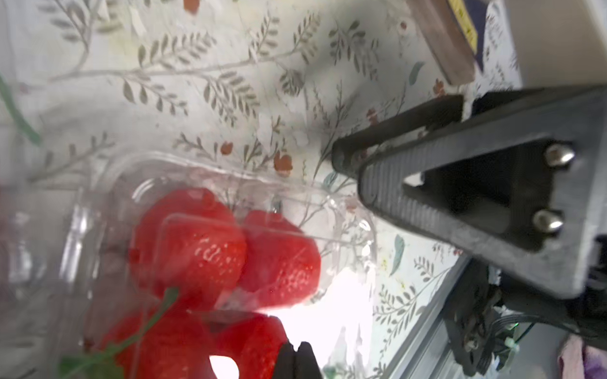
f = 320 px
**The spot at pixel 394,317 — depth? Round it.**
9 inches.

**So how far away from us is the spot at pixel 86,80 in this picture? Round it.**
4 inches.

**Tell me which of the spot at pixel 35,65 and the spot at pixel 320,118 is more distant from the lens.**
The spot at pixel 320,118.

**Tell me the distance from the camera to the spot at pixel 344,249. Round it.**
8 inches.

